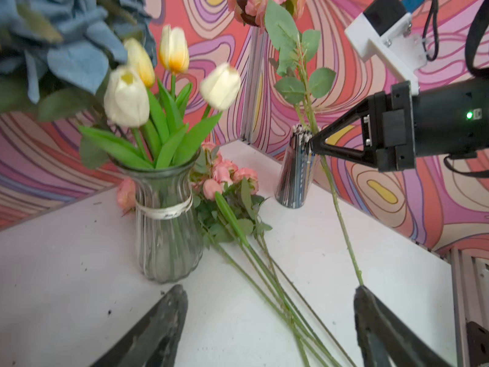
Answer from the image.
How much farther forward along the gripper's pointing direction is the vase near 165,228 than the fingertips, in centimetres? 16.5
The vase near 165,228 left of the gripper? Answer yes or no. Yes.
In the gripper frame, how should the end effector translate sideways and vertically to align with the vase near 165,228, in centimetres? left 14.2 and down 9.7
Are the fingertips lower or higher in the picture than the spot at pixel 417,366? Higher.
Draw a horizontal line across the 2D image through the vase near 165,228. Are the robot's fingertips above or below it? Below.
